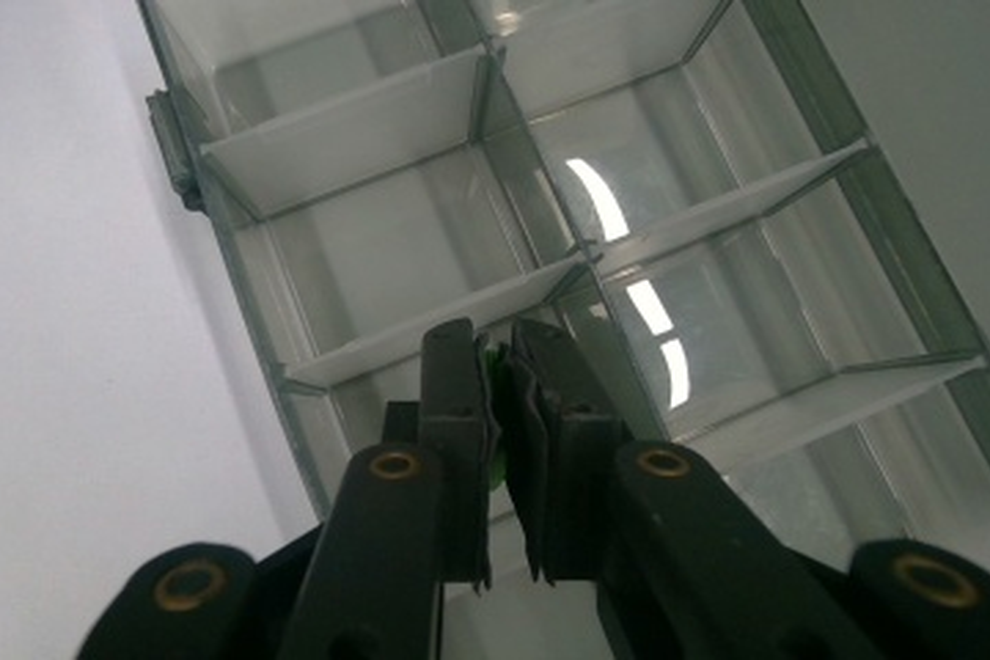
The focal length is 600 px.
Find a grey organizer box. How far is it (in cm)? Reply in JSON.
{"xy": [592, 166], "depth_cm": 16.4}
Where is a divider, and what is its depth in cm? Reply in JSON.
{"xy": [749, 199], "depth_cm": 12.7}
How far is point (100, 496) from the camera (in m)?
0.15
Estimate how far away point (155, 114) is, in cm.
13.1
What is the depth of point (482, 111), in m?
0.14
